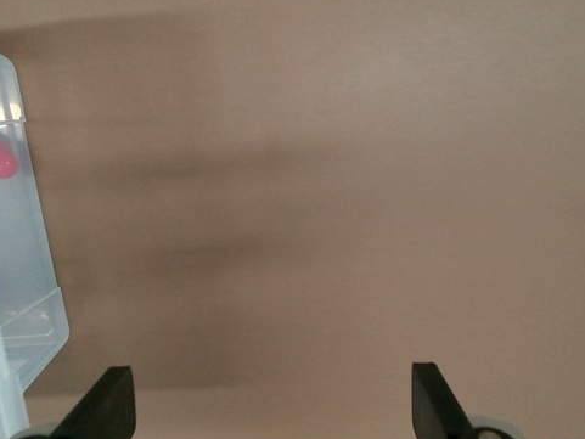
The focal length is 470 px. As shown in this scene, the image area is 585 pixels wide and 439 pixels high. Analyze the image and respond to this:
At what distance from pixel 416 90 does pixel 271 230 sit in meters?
0.212

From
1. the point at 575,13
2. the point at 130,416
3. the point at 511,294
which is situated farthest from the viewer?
the point at 511,294

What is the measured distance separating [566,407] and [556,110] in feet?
1.114

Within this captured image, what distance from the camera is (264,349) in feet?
1.814

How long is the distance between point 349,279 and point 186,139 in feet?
0.768

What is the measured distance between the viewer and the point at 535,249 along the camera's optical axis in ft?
1.637

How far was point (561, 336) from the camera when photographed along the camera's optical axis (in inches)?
20.42

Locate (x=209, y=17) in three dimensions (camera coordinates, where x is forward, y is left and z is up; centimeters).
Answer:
(47.3, 8.4, 20.6)

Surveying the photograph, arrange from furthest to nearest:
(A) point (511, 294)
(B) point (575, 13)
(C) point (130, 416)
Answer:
1. (A) point (511, 294)
2. (B) point (575, 13)
3. (C) point (130, 416)

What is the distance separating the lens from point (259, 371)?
0.559 metres

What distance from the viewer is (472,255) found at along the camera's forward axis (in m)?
0.506

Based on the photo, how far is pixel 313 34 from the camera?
0.468 metres

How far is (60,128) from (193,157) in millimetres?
150

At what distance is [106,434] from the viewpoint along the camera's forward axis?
134mm

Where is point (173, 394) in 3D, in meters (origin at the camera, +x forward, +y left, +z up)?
(0.575, 0.143, -0.210)

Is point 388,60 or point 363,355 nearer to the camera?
point 388,60

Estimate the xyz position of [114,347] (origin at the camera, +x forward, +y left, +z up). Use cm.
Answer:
(56.6, 21.0, -15.1)

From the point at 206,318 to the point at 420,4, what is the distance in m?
0.408

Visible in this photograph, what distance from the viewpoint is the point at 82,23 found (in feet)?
1.589

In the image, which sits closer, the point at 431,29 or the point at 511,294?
the point at 431,29

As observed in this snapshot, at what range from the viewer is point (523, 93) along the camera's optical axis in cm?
46.3

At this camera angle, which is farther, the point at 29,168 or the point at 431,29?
the point at 29,168

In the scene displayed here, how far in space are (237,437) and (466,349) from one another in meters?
0.292
